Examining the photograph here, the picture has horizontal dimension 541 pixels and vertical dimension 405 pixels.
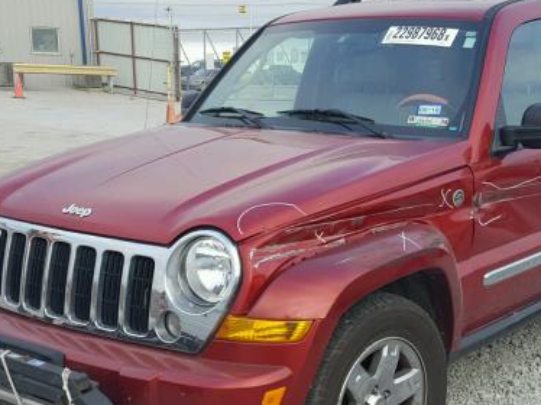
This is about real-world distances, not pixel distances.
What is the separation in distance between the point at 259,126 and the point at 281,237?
1.38 metres

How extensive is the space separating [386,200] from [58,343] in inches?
49.8

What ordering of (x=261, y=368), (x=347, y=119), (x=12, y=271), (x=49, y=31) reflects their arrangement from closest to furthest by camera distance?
(x=261, y=368) < (x=12, y=271) < (x=347, y=119) < (x=49, y=31)

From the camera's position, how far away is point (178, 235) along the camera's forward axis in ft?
9.24

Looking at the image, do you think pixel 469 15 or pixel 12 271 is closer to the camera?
pixel 12 271

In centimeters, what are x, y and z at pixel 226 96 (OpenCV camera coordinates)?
(-23, -55, 457)

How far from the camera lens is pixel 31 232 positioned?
319 centimetres

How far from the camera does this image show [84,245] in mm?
2995

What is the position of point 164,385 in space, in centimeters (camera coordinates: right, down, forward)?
(-33, 57, 268)

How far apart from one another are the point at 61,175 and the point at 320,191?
1126 millimetres

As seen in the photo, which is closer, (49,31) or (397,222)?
(397,222)

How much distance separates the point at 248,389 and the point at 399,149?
128cm

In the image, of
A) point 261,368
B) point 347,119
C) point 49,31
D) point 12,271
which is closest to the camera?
point 261,368

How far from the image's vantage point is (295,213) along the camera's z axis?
2858mm

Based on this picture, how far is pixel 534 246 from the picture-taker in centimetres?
395

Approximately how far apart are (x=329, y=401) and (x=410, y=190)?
34.4 inches

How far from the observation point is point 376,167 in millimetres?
3235

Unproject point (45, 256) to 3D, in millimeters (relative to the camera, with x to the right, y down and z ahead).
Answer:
(-804, 195, 3122)

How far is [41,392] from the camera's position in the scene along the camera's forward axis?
2797 mm

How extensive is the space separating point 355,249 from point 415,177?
482 millimetres

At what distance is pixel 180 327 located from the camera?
2788 mm

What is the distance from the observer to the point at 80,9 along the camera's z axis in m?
28.3

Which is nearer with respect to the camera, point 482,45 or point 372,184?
point 372,184
